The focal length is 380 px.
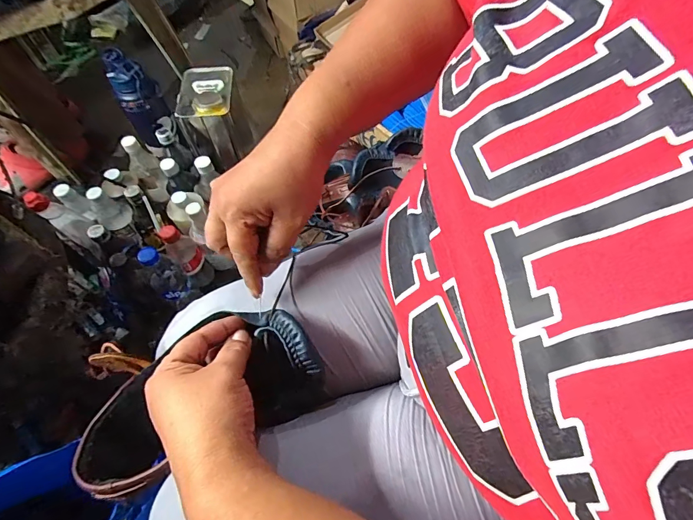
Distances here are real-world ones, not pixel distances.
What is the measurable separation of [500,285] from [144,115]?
89.1cm

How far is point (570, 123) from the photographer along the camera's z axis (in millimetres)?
146

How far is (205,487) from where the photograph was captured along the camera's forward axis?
19.9cm

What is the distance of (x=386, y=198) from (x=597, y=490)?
593 millimetres

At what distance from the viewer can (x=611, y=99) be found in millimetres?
138

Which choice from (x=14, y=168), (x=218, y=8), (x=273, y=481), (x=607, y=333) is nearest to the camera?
(x=607, y=333)

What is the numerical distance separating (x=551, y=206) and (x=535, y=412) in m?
0.080

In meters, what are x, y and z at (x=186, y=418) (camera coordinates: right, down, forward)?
(-0.093, 0.093, 0.224)

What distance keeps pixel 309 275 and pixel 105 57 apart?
72.3cm

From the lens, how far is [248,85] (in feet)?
3.902

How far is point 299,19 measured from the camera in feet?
3.225

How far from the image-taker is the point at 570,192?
146 millimetres

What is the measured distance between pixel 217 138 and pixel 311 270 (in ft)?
2.130

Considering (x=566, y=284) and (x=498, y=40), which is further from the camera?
(x=498, y=40)

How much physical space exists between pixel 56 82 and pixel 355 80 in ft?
4.592

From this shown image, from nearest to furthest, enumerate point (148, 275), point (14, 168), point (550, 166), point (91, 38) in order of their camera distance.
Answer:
point (550, 166)
point (148, 275)
point (14, 168)
point (91, 38)

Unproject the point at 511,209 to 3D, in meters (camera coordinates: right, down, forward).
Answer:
(0.071, -0.022, 0.161)

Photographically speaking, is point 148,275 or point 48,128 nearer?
point 148,275

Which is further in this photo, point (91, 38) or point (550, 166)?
point (91, 38)

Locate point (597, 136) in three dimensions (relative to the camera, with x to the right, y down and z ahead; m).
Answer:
(0.095, -0.047, 0.140)

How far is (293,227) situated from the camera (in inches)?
11.39

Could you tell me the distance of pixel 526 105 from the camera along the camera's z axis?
0.156m

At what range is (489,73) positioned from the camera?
0.165 meters
